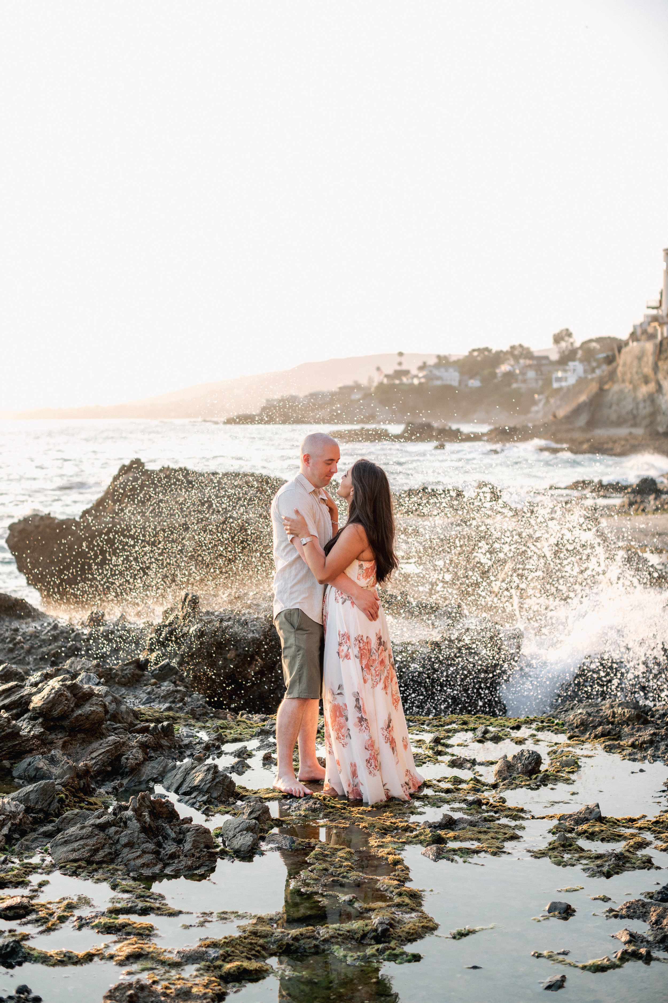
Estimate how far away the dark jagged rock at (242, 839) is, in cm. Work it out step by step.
Edges: (240, 817), (240, 857)
Real span ≈ 20.0 cm
Span in the image = 857 − 817 = 40 px
Focal length ≈ 840 px
Distance = focal length × real span ÷ span in the image = 840 × 20.0 ÷ 40 = 420.0 cm
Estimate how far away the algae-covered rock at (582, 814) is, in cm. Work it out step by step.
Edges: (559, 822), (599, 808)
Real span ≈ 23.0 cm
Span in the image = √((599 − 559)² + (822 − 808)²) = 42 px
Distance = focal length × real span ÷ span in the image = 840 × 23.0 ÷ 42 = 460.0 cm
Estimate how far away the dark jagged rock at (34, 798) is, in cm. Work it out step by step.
Edges: (7, 797), (57, 799)
Real span ≈ 27.8 cm
Span in the image = √((57 − 7)² + (799 − 797)²) = 50 px
Distance = focal length × real span ÷ span in the image = 840 × 27.8 ÷ 50 = 467.0 cm
